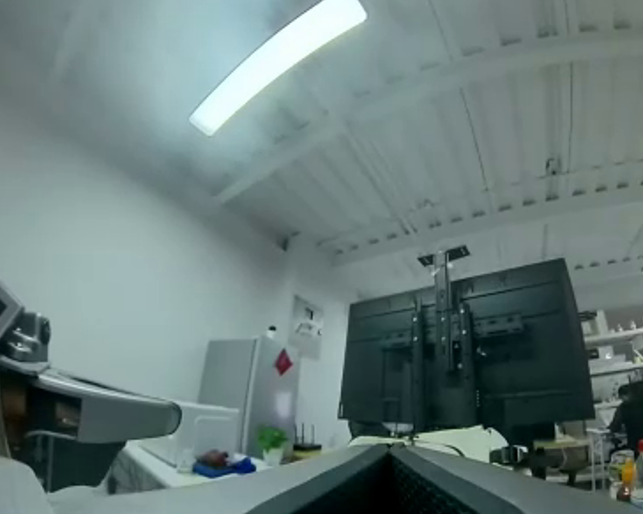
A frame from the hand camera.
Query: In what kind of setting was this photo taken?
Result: The photo was taken indoors, in a room with white walls and a white ceiling with exposed beams.
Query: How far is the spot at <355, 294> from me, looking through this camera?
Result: 5.05 m
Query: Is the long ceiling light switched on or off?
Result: The long ceiling light is switched on.
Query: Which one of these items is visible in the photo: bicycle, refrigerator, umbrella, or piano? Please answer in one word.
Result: Refrigerator
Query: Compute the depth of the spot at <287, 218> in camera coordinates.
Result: 3.65 m
